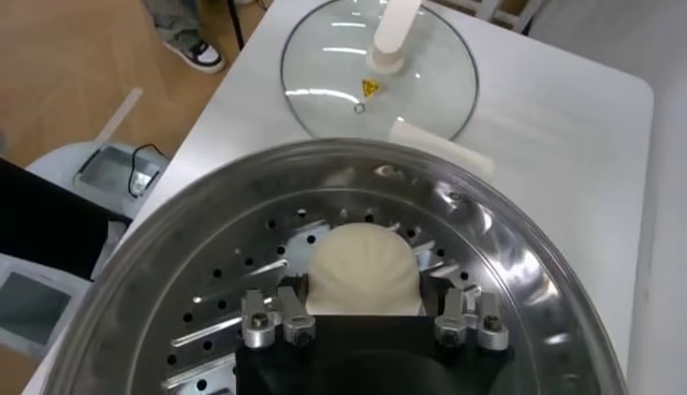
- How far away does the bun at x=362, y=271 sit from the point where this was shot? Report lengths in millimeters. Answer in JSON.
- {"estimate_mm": 228}
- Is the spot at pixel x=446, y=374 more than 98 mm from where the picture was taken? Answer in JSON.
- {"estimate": true}
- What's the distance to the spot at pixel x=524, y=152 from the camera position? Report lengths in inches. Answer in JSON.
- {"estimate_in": 18.9}
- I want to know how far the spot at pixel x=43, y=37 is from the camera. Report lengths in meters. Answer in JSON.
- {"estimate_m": 1.397}
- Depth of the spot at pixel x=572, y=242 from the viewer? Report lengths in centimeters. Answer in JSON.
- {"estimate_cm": 44.6}
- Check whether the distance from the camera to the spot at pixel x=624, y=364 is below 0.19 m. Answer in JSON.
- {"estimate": false}
